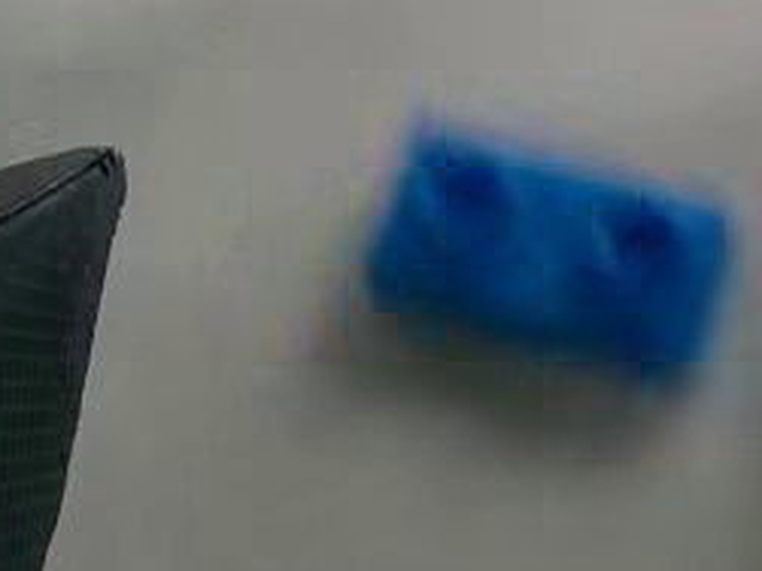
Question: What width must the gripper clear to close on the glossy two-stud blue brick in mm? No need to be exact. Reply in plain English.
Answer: The glossy two-stud blue brick is roughly 18 mm across.

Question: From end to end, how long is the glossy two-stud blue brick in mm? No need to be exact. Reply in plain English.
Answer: Based on the photo, the length of the glossy two-stud blue brick is estimated at 32 mm.

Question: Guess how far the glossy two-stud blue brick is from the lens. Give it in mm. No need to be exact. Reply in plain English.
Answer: The glossy two-stud blue brick is at a depth of 112 mm.

